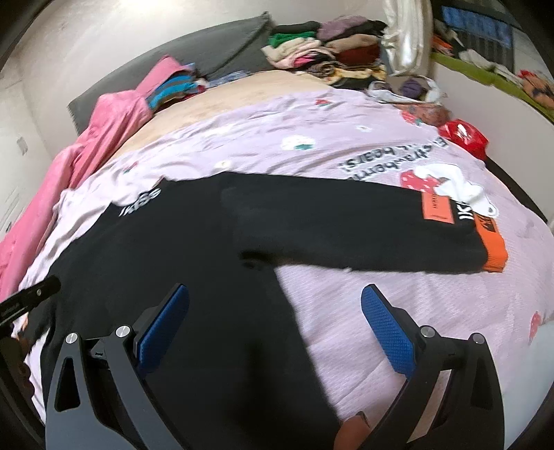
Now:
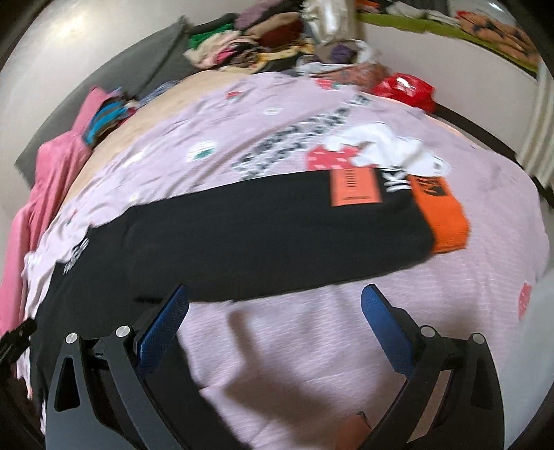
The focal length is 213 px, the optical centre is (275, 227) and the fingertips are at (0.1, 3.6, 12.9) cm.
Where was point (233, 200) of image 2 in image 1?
[344, 192]
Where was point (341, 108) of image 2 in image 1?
[428, 145]
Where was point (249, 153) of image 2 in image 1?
[352, 159]
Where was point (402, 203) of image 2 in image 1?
[467, 228]
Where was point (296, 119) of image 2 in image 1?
[390, 143]
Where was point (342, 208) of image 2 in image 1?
[428, 221]
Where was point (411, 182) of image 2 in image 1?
[473, 216]
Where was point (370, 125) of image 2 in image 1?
[448, 165]
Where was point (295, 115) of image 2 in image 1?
[387, 139]
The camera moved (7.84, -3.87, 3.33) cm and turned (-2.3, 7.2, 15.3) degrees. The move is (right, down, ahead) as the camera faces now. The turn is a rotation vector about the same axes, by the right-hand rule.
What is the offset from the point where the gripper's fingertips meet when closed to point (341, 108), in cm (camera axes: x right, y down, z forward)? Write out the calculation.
In image 1: (428, 145)
Lens distortion: too large to triangulate
Estimated depth ~ 26.4 cm
Right of the camera ~ 9.6 cm
Down from the camera ~ -17.4 cm
Offset = (right, down, depth) - fingertips = (9.6, -17.4, 26.4) - (0.1, 3.6, 12.9) = (9.5, -21.0, 13.5) cm
Between the fingers? no
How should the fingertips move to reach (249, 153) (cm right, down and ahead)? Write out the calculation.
In image 1: (352, 159)
Lens distortion: too large to triangulate
Estimated depth ~ 26.2 cm
Right of the camera ~ -3.4 cm
Down from the camera ~ -9.6 cm
Offset = (right, down, depth) - fingertips = (-3.4, -9.6, 26.2) - (0.1, 3.6, 12.9) = (-3.5, -13.2, 13.3) cm
Between the fingers? no
